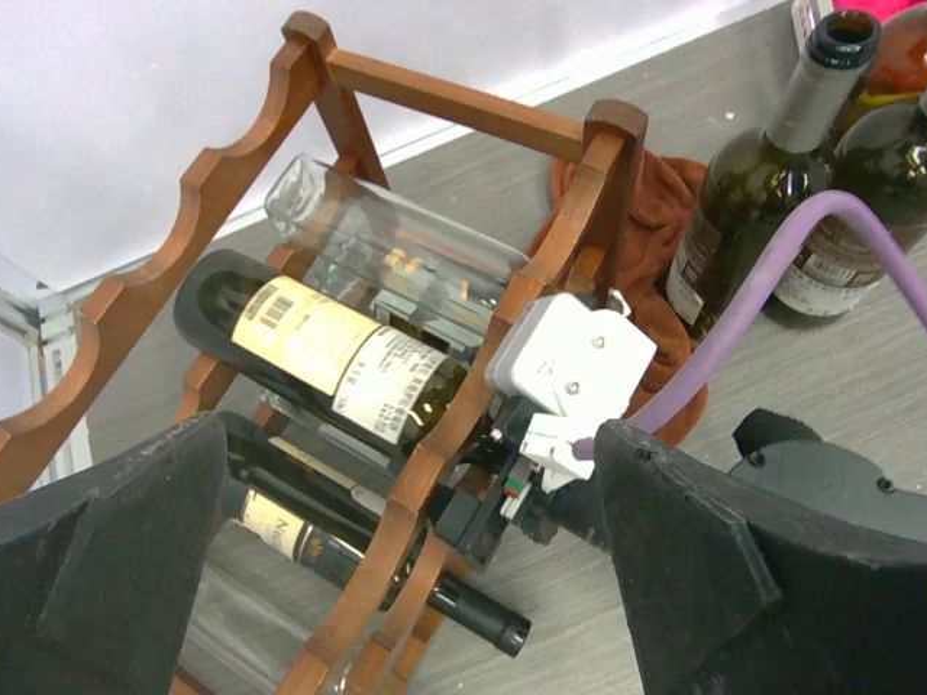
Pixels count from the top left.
Q: If the arm jogs its gripper a bit to the right in the camera image, does that move it toward or away from the wine bottle seen at (339,362)?
A: away from
Q: Measuring x from the photo's centre, increasing to the right, is the wine rack seen at (322,73)'s horizontal error negative or positive?
A: negative
